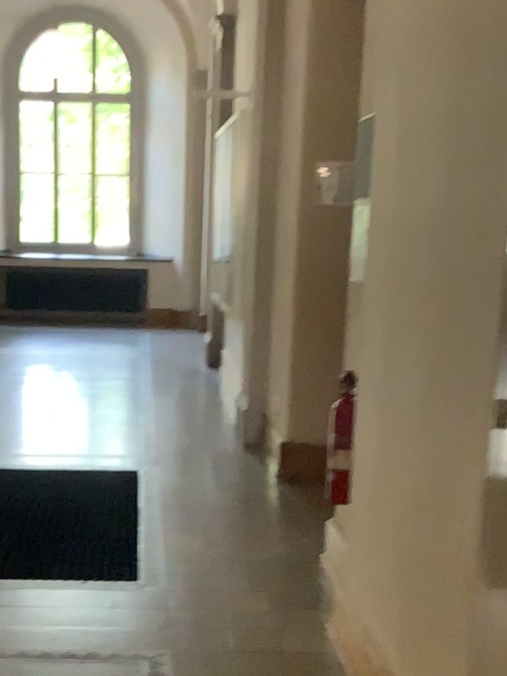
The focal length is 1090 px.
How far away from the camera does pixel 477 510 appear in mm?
2193

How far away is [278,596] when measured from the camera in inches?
166

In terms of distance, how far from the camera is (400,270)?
2950mm

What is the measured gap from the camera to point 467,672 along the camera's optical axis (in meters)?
2.26

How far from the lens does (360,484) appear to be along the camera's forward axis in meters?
3.24

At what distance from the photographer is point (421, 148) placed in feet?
9.43

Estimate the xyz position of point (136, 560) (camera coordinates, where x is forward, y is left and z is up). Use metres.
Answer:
(4.55, 0.50, -0.95)

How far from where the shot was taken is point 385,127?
3017 millimetres

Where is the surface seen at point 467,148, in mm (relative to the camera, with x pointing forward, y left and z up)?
(2444, -456, 403)

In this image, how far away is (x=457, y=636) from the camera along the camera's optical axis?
233cm

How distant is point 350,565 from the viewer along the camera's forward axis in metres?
3.35
